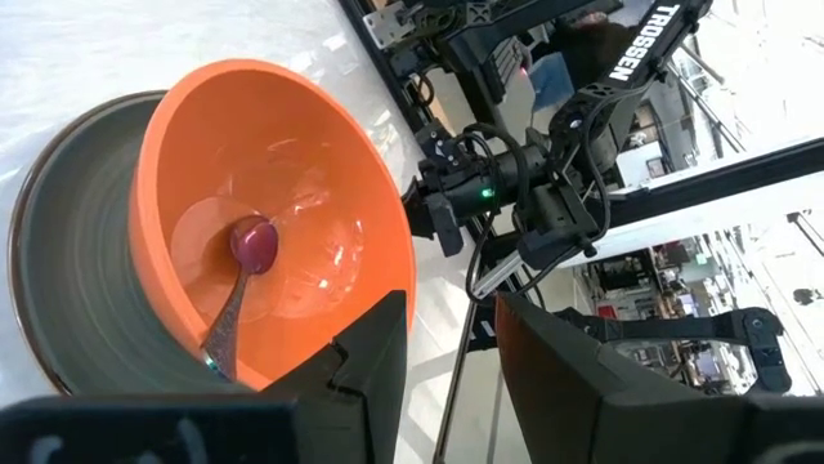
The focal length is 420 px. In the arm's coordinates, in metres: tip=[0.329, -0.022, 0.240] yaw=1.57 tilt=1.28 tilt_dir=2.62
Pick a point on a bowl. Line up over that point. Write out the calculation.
Bowl: pixel (255, 148)
Where the gripper would land: (44, 420)
Gap right in the image ~ 0.021 m
Gap up in the image ~ 0.177 m
Image right, in the arm's axes = (cos(yaw), sin(yaw)) = (cos(1.57), sin(1.57)) = (0.001, 1.000)
Image up, in the arm's axes = (-sin(yaw), cos(yaw)) = (-1.000, 0.001)
Move = gap right * image right + gap up * image up = 0.021 * (0.001, 1.000) + 0.177 * (-1.000, 0.001) = (-0.177, 0.021) m
New position = tip + move = (0.329, -0.022) + (-0.177, 0.021) = (0.152, -0.001) m
Length of the move = sqrt((-0.177)**2 + 0.021**2) = 0.178 m
Lined up before moving (within 0.02 m)? 0.178 >= 0.02, so no
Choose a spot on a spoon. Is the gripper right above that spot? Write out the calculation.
Spoon: pixel (252, 237)
Where the gripper would land: (44, 420)
Gap right in the image ~ 0.054 m
Gap up in the image ~ 0.129 m
Image right, in the arm's axes = (cos(yaw), sin(yaw)) = (cos(1.57), sin(1.57)) = (0.001, 1.000)
Image up, in the arm's axes = (-sin(yaw), cos(yaw)) = (-1.000, 0.001)
Move = gap right * image right + gap up * image up = 0.054 * (0.001, 1.000) + 0.129 * (-1.000, 0.001) = (-0.129, 0.054) m
New position = tip + move = (0.329, -0.022) + (-0.129, 0.054) = (0.200, 0.032) m
Length of the move = sqrt((-0.129)**2 + 0.054**2) = 0.140 m
Lined up (within 0.02 m)? 0.140 >= 0.02, so no
